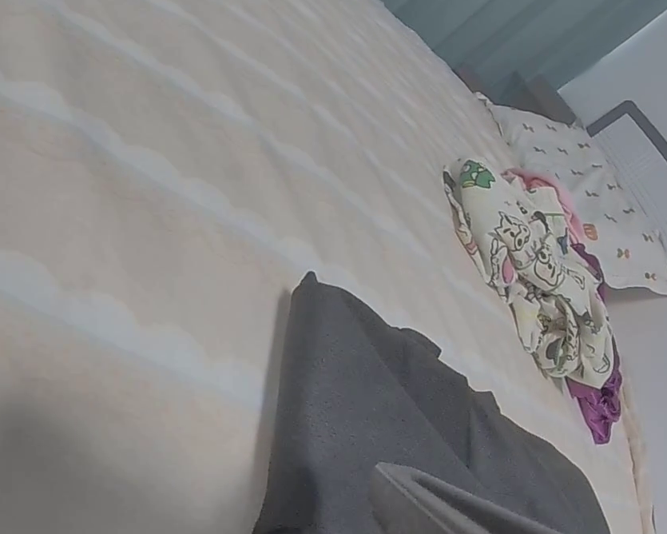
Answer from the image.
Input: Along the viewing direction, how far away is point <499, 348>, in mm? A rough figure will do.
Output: 385 millimetres.
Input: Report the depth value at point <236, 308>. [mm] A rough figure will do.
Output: 162 millimetres.
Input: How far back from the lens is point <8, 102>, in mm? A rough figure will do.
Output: 118 millimetres.
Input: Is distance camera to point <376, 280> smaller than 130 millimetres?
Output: No.
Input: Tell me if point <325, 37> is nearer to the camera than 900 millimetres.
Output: Yes.
